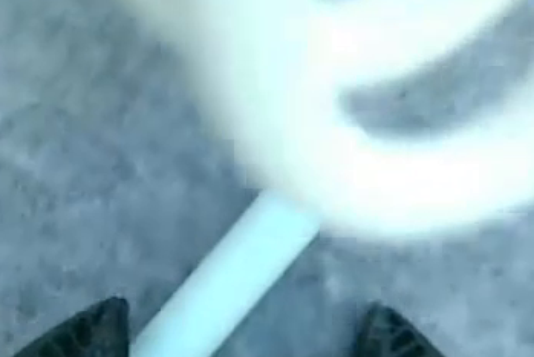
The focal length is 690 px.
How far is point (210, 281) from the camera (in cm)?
12.1
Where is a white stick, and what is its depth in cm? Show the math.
Position in the image: (274, 230)
Edge pixels: (161, 308), (213, 353)
Span in the image = √((213 - 161)² + (353 - 308)²) = 69 px
Real span ≈ 1.2 cm
Distance = focal length · real span / span in the image = 690 · 1.2 / 69 = 12.0 cm
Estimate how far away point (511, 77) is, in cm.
12.2
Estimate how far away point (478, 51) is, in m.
0.12
